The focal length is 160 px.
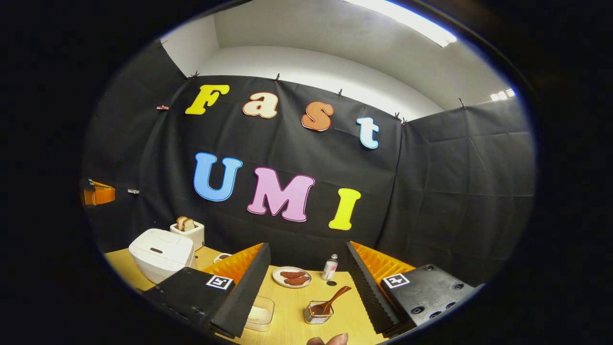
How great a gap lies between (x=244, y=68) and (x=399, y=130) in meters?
1.493

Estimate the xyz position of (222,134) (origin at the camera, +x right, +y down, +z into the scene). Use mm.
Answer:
(-534, -292, 829)

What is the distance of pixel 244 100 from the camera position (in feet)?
2.912

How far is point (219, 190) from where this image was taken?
2.673ft

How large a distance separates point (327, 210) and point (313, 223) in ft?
0.414

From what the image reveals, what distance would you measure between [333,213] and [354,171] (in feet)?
1.131

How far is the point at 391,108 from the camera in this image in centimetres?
133.3

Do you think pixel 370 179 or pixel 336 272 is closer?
pixel 336 272

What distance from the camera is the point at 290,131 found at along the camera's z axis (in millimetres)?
931

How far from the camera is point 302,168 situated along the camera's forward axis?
92.0 centimetres

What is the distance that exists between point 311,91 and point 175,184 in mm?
1218

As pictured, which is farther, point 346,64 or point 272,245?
point 346,64

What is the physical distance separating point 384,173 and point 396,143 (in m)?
0.352

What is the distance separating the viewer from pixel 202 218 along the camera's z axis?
0.772m

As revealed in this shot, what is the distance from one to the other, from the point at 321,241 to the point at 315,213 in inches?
8.45

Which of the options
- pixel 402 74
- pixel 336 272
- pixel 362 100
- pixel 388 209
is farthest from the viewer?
pixel 402 74

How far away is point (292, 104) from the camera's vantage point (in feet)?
3.165

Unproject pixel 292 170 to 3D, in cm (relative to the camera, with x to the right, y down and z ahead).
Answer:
(-9.0, -3.4, 90.7)

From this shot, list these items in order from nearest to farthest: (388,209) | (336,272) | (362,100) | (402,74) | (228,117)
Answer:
1. (336,272)
2. (228,117)
3. (388,209)
4. (362,100)
5. (402,74)

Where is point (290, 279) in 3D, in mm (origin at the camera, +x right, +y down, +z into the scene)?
(-85, 580, 599)

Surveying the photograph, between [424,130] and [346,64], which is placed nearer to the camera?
[424,130]

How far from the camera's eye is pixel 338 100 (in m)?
1.053

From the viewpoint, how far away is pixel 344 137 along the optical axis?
39.62 inches
